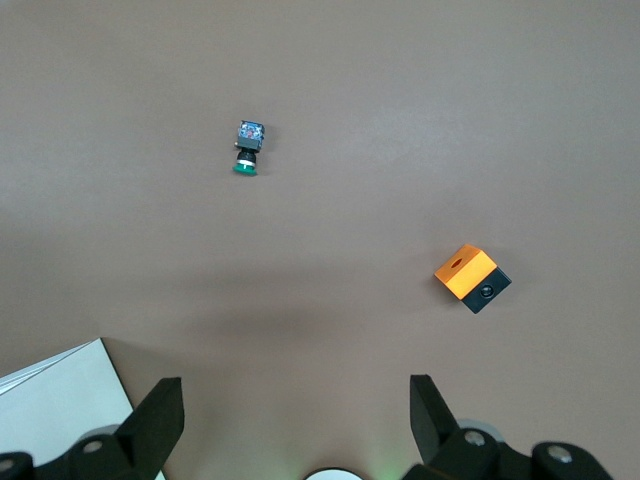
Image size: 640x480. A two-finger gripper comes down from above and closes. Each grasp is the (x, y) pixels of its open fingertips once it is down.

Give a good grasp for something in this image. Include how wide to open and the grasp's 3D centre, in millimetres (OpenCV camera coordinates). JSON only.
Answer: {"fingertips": [[455, 301], [489, 253]], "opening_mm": 89, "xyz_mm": [226, 55, 582]}

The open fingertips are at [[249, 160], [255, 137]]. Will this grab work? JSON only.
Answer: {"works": false, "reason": "too_narrow"}

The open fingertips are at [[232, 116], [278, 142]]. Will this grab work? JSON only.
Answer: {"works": true}

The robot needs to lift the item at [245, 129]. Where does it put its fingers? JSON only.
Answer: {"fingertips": [[233, 145], [268, 152]]}

